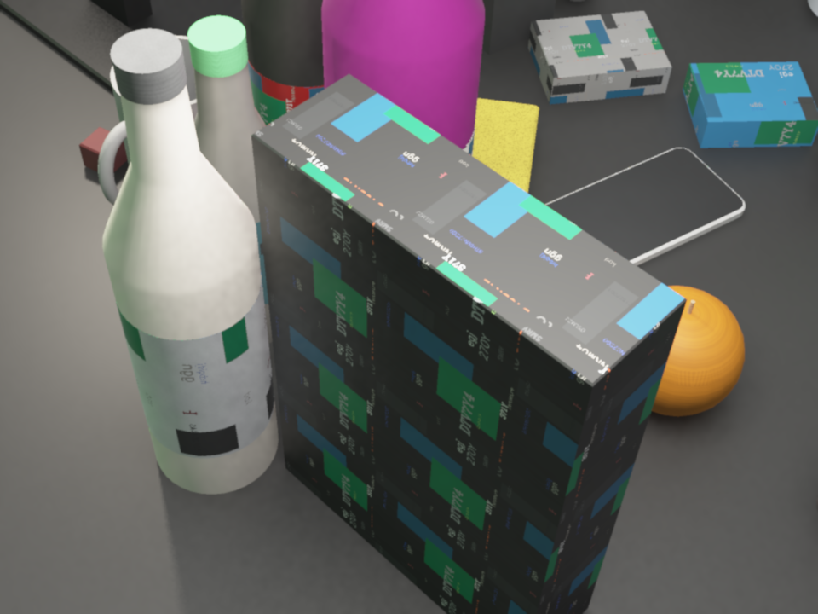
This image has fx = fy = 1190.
What's the z-distance of the bottle seen at (187, 284) from the camera, in millimetres? Answer in a sentence. -> It's roughly 567 mm from the lens.
Looking at this photo, is the spot at (724, 60) or the spot at (682, 317) farther from where the picture was taken? Tell me briefly. -> the spot at (724, 60)
Please determine how far apart the bottle seen at (187, 284) and the box seen at (598, 57) are. In millimetres, please. Tell me briefly. -> About 489 mm apart.
